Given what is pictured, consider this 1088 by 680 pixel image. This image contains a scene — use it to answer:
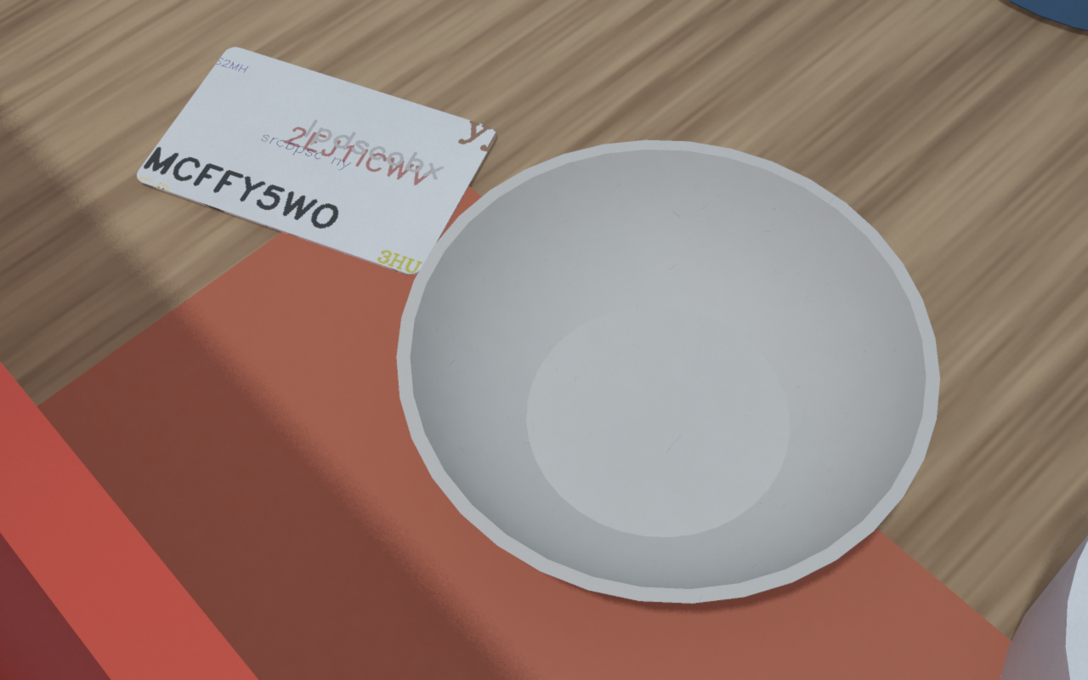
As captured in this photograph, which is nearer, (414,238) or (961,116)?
(414,238)

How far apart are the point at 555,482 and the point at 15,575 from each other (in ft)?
0.409

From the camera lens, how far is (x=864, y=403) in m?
0.319

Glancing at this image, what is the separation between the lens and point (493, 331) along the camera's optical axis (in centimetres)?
33.5

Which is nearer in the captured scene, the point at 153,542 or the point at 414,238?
the point at 153,542

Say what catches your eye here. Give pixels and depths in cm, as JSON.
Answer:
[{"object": "card", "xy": [320, 159], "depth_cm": 38.1}]

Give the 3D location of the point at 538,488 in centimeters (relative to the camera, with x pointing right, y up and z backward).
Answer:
(-0.1, -3.4, -32.1)

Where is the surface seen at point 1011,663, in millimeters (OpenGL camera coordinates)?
(100, -69, -295)

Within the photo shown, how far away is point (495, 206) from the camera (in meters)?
0.330

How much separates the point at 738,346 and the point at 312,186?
124 mm

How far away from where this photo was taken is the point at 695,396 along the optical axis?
1.103 ft

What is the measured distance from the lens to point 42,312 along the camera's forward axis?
1.174ft

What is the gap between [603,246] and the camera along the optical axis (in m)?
0.347

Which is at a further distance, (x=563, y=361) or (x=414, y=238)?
(x=414, y=238)

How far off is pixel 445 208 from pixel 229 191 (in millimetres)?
59

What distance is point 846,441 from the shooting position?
1.044 feet

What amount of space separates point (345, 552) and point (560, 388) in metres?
0.065

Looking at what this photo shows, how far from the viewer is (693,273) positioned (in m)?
0.349
